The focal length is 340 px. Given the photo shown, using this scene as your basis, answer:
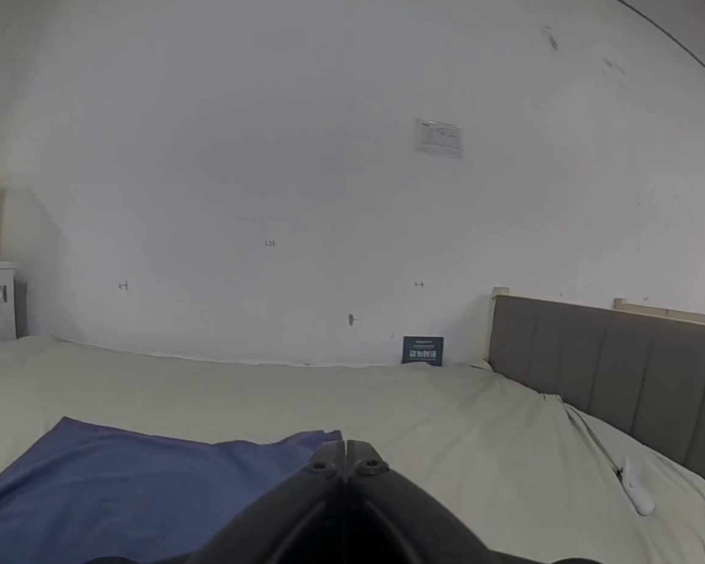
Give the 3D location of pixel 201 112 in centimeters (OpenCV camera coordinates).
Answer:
(-64.1, -73.6, 128.4)

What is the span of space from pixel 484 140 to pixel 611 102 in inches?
41.28

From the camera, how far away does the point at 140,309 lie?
127.4cm

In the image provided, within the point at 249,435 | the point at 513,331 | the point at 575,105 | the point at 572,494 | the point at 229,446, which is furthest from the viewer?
the point at 575,105

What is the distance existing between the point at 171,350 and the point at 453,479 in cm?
121.1

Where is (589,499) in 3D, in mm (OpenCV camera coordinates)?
(401, 356, 408)

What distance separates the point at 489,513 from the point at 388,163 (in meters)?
1.270

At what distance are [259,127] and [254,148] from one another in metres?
0.095

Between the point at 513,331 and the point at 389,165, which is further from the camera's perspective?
the point at 389,165

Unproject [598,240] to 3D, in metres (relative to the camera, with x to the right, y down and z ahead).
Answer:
(1.276, -0.233, 1.495)

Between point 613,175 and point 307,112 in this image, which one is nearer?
point 307,112

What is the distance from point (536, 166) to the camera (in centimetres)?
144.9

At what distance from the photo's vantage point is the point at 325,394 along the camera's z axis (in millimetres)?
945

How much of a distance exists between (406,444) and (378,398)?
0.279 m

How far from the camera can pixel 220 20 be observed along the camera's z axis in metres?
1.272

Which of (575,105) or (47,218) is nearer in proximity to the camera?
(47,218)

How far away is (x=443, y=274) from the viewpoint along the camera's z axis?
1.408 metres

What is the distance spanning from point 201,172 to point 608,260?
2016mm

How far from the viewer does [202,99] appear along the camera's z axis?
1281 mm

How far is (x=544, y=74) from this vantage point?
1446 millimetres

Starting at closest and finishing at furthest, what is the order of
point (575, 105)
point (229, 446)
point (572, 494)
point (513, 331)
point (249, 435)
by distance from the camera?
point (572, 494) → point (229, 446) → point (249, 435) → point (513, 331) → point (575, 105)

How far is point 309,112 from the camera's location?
1.332 metres

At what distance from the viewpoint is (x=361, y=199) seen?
4.477 feet
